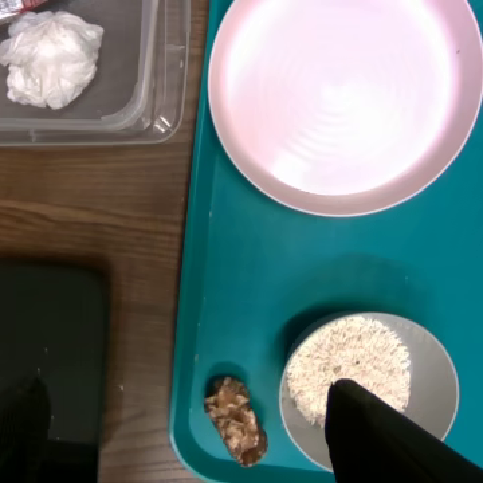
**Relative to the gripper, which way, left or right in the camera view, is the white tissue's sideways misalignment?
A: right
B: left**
B

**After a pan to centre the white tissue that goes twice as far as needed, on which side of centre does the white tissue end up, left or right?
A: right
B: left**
A

